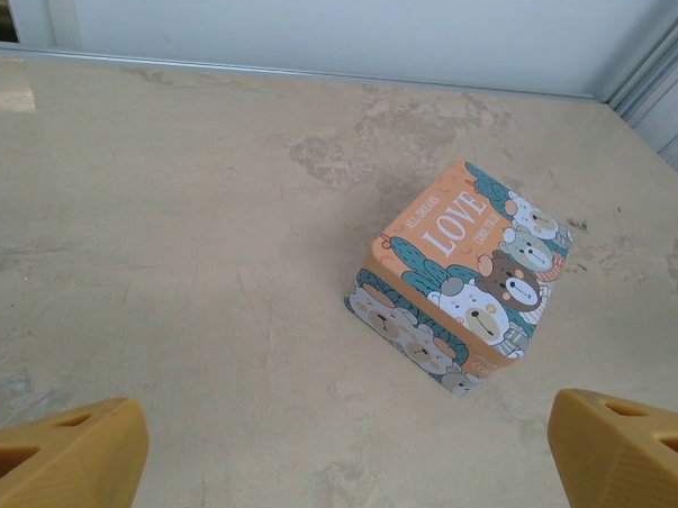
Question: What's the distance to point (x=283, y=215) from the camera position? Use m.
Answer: 0.409

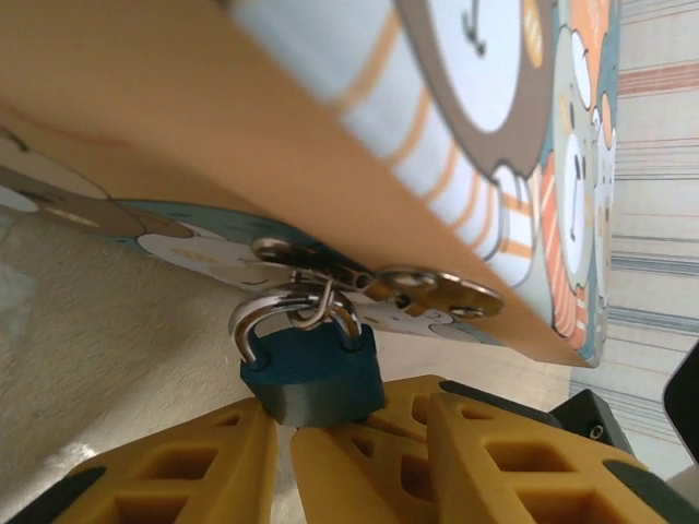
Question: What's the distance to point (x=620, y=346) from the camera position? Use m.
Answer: 0.567

